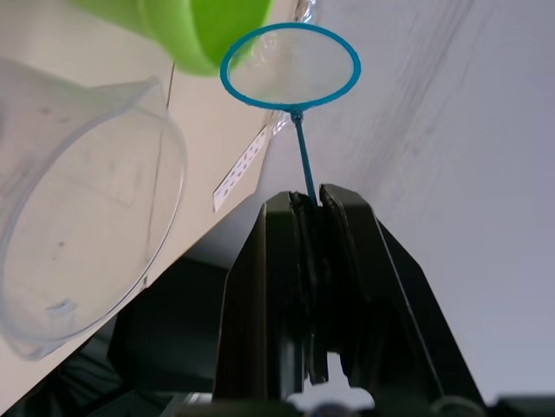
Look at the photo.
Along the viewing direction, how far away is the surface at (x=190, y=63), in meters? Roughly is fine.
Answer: About 0.17 meters.
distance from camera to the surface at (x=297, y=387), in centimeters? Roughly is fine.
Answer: About 6 centimeters.
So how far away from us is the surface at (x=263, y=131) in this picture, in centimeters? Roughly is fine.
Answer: About 67 centimeters.
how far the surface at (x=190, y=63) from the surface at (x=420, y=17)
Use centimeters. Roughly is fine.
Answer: About 58 centimeters.
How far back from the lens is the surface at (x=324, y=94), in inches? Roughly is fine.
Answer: About 7 inches.
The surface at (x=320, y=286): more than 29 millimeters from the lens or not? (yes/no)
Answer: Yes.
